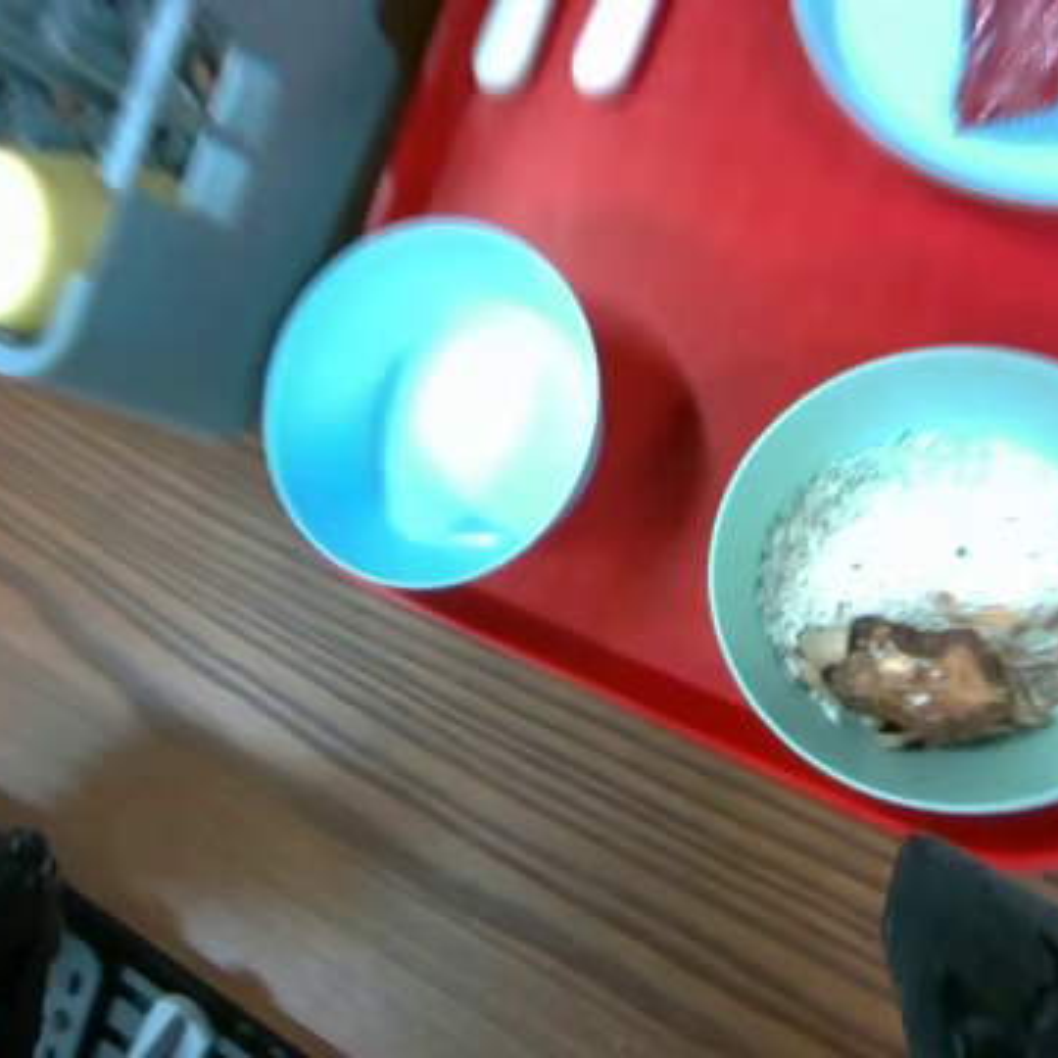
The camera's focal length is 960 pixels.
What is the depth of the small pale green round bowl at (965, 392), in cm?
24.8
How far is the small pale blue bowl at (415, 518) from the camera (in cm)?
32.7
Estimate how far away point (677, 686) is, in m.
0.312
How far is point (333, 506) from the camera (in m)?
0.338
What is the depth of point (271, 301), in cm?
36.5
